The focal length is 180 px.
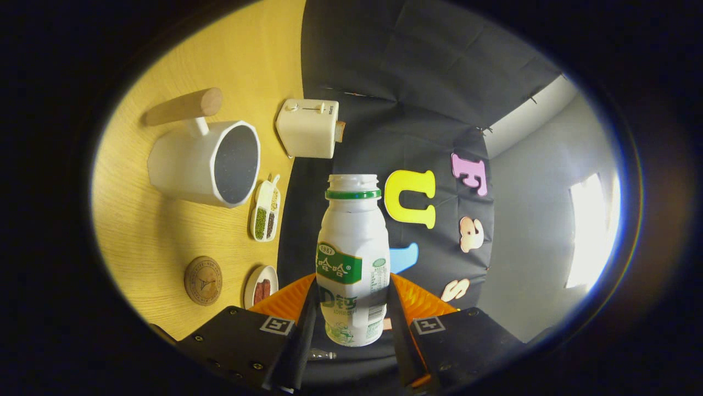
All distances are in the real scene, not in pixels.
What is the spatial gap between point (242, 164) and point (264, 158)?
325 mm

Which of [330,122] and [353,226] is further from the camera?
[330,122]

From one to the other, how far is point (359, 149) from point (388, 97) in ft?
1.411

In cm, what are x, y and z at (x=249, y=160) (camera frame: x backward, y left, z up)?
(-15.4, 10.6, 5.1)

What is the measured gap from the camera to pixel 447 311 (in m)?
0.078

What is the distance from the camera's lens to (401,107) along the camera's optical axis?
3.000ft

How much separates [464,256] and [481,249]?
155mm

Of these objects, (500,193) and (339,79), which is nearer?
(339,79)

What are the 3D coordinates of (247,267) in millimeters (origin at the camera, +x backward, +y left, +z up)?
(-347, 252, -169)

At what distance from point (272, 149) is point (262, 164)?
0.252 ft

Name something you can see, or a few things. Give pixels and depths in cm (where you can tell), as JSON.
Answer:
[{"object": "wooden table", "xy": [165, 236]}, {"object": "round wooden coaster", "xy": [203, 280]}, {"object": "white plastic bottle", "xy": [351, 258], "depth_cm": 10.4}, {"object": "white cup", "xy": [206, 163], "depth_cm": 8.9}, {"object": "white toaster", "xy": [308, 127], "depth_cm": 42.8}]

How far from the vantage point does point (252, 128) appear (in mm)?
134

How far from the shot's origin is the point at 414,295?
103mm

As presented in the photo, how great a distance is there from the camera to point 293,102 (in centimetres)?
42.2

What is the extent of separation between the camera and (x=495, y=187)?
1.452m

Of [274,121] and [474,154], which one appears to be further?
[474,154]

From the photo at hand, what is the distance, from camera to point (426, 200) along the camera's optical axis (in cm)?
87.7

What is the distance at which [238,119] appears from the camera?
0.238 m
